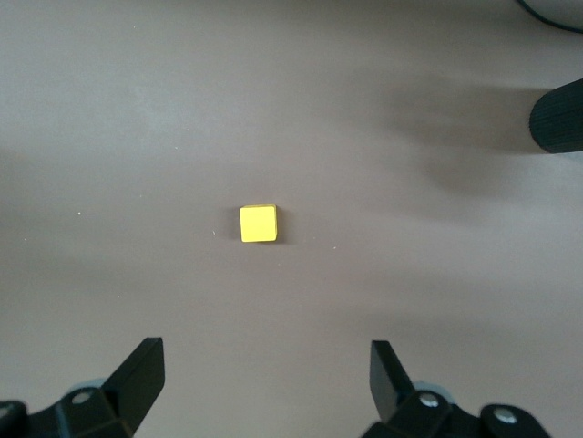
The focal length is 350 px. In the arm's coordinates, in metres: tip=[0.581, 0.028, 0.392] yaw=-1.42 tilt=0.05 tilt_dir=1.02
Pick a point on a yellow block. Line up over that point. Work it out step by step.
Yellow block: at (258, 218)
Going straight down, the gripper lands at: (294, 237)
Offset right in the image ≈ -0.050 m
Offset up in the image ≈ 0.035 m
Image right, in the arm's axes = (cos(yaw), sin(yaw)) = (cos(-1.42), sin(-1.42)) = (0.150, -0.989)
Image up, in the arm's axes = (-sin(yaw), cos(yaw)) = (0.989, 0.150)
Move = offset right × image right + offset up × image up = -0.050 × (0.150, -0.989) + 0.035 × (0.989, 0.150) = (0.027, 0.055) m
Goal = tip + move = (0.581, 0.028) + (0.027, 0.055) = (0.608, 0.083) m
Length of the move = √(0.027² + 0.055²) = 0.061 m
Already lined up (within 0.02 m)? 0.061 ≥ 0.02, so no
